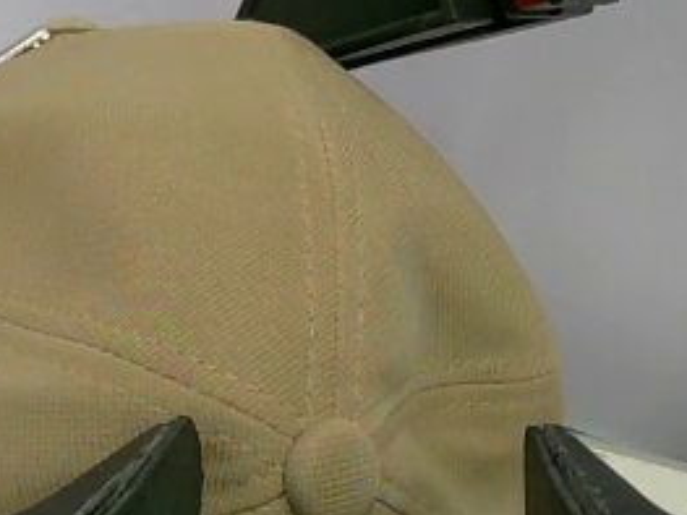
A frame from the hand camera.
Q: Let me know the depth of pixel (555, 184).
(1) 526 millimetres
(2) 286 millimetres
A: (1) 526 millimetres
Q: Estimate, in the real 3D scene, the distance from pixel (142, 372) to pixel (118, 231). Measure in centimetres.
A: 2.4 centimetres.
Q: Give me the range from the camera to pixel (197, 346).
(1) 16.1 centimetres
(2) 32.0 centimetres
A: (1) 16.1 centimetres
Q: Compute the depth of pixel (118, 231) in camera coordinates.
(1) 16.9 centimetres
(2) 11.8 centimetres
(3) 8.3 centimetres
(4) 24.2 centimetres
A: (1) 16.9 centimetres
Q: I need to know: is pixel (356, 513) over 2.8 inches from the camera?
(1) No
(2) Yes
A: (2) Yes
